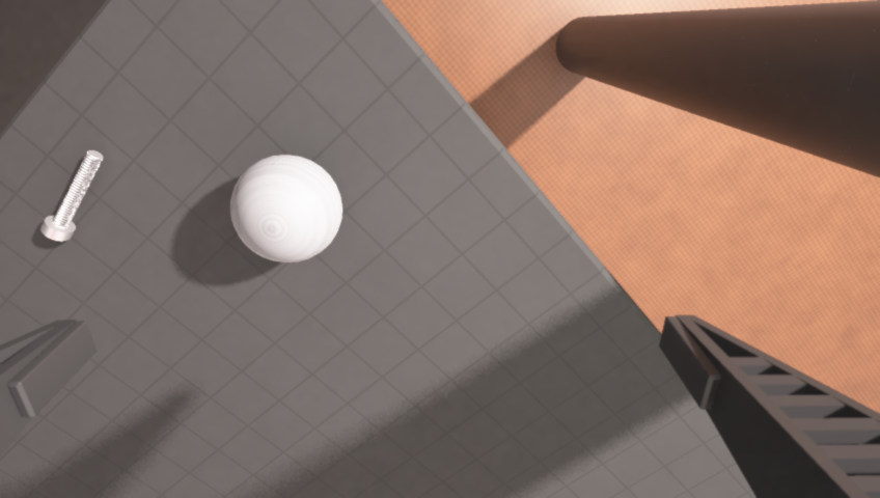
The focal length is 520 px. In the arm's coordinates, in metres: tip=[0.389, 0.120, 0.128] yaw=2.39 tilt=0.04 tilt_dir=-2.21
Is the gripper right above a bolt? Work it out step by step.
Bolt: at (72, 200)
Going straight down, the gripper lands at: (409, 160)
Error right in the picture: about -0.142 m
Error up in the picture: about -0.015 m
Picture right, in the arm's axes = (cos(yaw), sin(yaw)) = (cos(2.39), sin(2.39)) = (-0.731, 0.683)
Picture up, in the arm's axes = (-sin(yaw), cos(yaw)) = (-0.683, -0.731)
Move = error right * picture right + error up * picture up = -0.142 * (-0.731, 0.683) + (-0.015) * (-0.683, -0.731) = (0.114, -0.086) m
Goal = tip + move = (0.389, 0.120) + (0.114, -0.086) = (0.503, 0.034) m
Length of the move = sqrt(0.114^2 + (-0.086)^2) = 0.143 m
Lined up (within 0.02 m)? 0.143 >= 0.02, so no
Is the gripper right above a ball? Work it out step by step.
Ball: at (285, 209)
Going straight down, the gripper lands at: (409, 160)
Error right in the picture: about -0.043 m
Error up in the picture: about -0.007 m
Picture right, in the arm's axes = (cos(yaw), sin(yaw)) = (cos(2.39), sin(2.39)) = (-0.731, 0.683)
Picture up, in the arm's axes = (-sin(yaw), cos(yaw)) = (-0.683, -0.731)
Move = error right * picture right + error up * picture up = -0.043 * (-0.731, 0.683) + (-0.007) * (-0.683, -0.731) = (0.036, -0.024) m
Goal = tip + move = (0.389, 0.120) + (0.036, -0.024) = (0.425, 0.096) m
Length of the move = sqrt(0.036^2 + (-0.024)^2) = 0.043 m
Lined up (within 0.02 m)? 0.043 >= 0.02, so no
